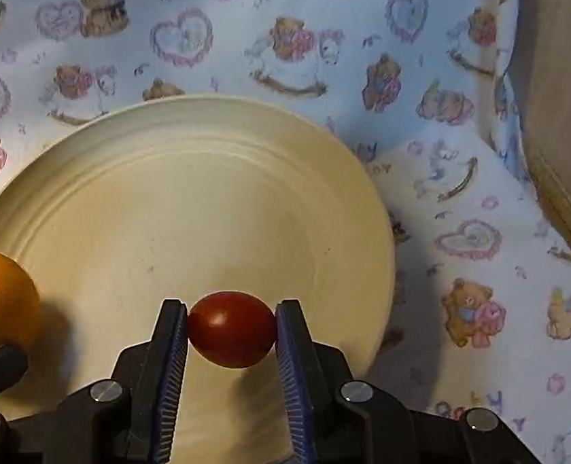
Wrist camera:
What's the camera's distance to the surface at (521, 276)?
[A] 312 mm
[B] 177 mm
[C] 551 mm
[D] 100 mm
[B]
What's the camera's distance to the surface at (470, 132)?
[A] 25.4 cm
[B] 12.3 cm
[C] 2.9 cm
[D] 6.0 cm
[A]
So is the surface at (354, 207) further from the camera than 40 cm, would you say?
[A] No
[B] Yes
[A]
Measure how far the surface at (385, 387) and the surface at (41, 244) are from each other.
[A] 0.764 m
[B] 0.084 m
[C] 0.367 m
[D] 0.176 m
[D]
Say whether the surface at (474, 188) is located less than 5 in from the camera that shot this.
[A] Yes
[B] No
[B]
